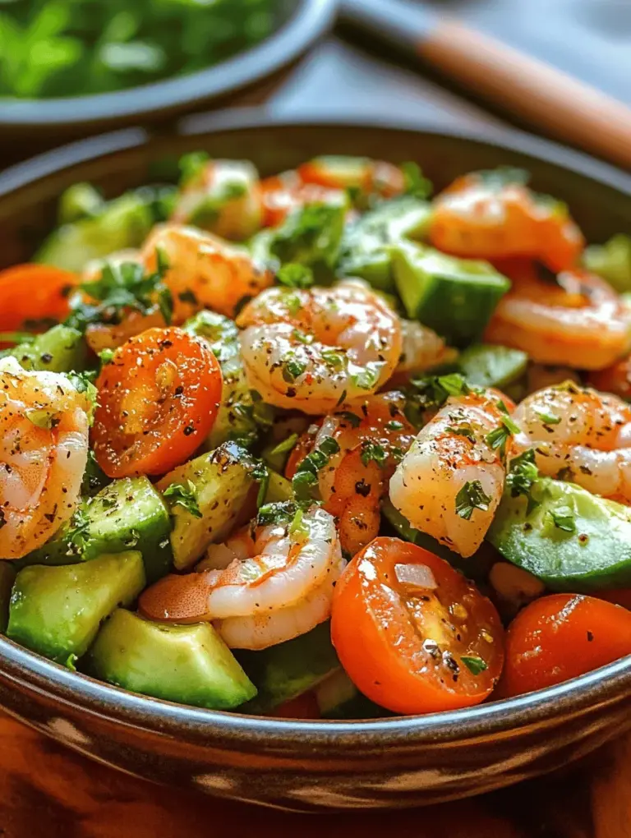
Input: Range to the cherry tomato half at column 415, row 631?
[a] 482mm
[b] 274mm
[c] 846mm
Output: [b] 274mm
Input: The diced avocado piece at column 169, row 662 — depth?
[a] 271mm
[b] 449mm
Output: [a] 271mm
Input: So is the cooked shrimp at column 259, row 585 further from the camera than 200mm, would you say?
[a] No
[b] Yes
Output: [b] Yes
Input: Straight-line distance, the cherry tomato half at column 415, row 631 to the cooked shrimp at column 259, row 585?
[a] 31mm
[b] 15mm
[c] 3mm
[d] 7mm
Output: [a] 31mm
